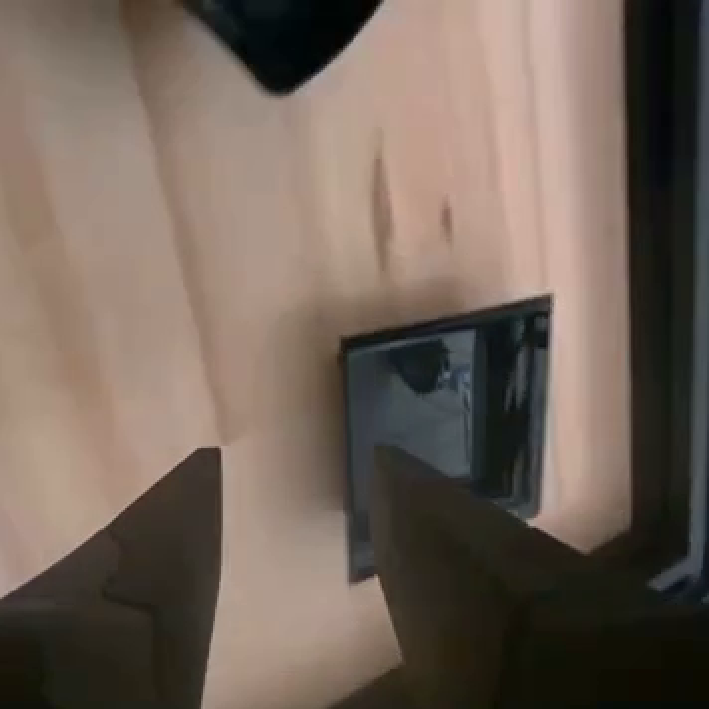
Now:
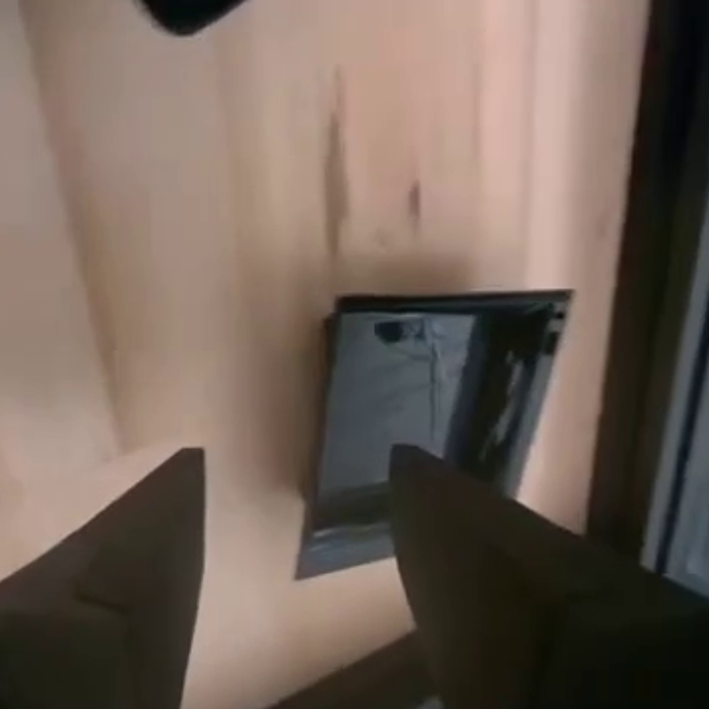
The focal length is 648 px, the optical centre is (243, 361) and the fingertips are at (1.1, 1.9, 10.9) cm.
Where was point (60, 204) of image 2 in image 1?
[173, 240]
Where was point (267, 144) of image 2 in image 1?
[327, 183]
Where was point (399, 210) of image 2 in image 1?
[434, 229]
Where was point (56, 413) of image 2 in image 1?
[169, 408]
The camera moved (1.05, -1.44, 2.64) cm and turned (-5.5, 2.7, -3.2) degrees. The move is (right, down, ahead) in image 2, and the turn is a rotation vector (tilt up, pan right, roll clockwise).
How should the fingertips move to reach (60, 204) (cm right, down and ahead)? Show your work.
Same point in image 1: (173, 240)
Lens distortion: small
With the camera's turn undone = (173, 240) rotated by (5.5, -2.7, 3.2) degrees = (149, 169)
Parallax in x = 149 − 60 = 89 px
Pixels from centre = 149 − 243 = -94 px
Depth = (focal length × move right − pixels from centre × move ahead) ÷ parallax = (648 × 1.05 − (-94) × 2.64) ÷ 89 = (680.4 − (-248.16)) ÷ 89 = 928.56 ÷ 89 = 10.4 cm
Right of the camera = (x − centre x) × depth ÷ focal length = (60 − 243) × 10.4 ÷ 648 = -2.9 cm
Down from the camera = (y − centre y) × depth ÷ focal length = (204 − 361) × 10.4 ÷ 648 = -2.5 cm
From the fingertips = (right, down, depth) − fingertips = (-2.9, -2.5, 10.4) − (1.1, 1.9, 10.9) = (-4.0, -4.4, -0.5) cm
If I closed now, would that point be between the fingertips? no
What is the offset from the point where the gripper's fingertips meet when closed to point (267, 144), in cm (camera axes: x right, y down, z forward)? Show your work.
Same point in image 1: (327, 183)
Lens distortion: small
With the camera's turn undone = (327, 183) rotated by (5.5, -2.7, 3.2) degrees = (310, 120)
Parallax in x = 310 − 267 = 43 px
Pixels from centre = 310 − 243 = 67 px
Depth = (focal length × move right − pixels from centre × move ahead) ÷ parallax = (648 × 1.05 − 67 × 2.64) ÷ 43 = (680.4 − 176.88) ÷ 43 = 503.52 ÷ 43 = 11.7 cm
Right of the camera = (x − centre x) × depth ÷ focal length = (267 − 243) × 11.7 ÷ 648 = 0.4 cm
Down from the camera = (y − centre y) × depth ÷ focal length = (144 − 361) × 11.7 ÷ 648 = -3.9 cm
From the fingertips = (right, down, depth) − fingertips = (0.4, -3.9, 11.7) − (1.1, 1.9, 10.9) = (-0.7, -5.8, 0.8) cm
If I closed now, would that point be between the fingertips? no
